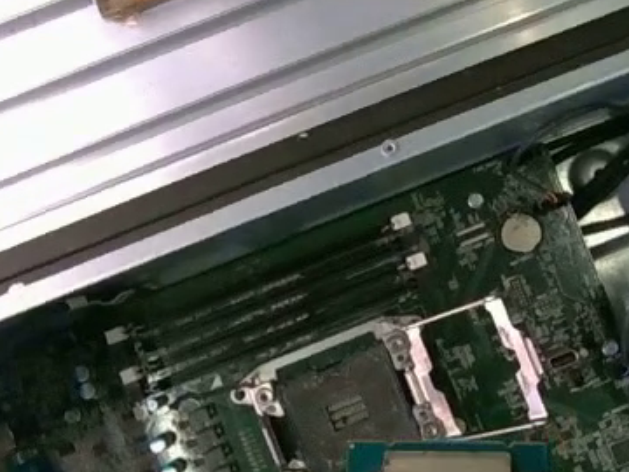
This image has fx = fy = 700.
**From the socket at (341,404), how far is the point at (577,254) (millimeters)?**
141 mm

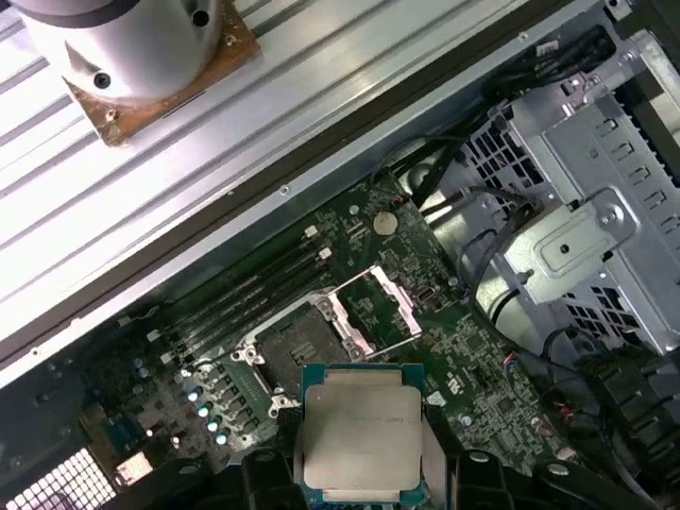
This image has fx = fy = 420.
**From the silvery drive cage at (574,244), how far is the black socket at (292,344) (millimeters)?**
217 mm

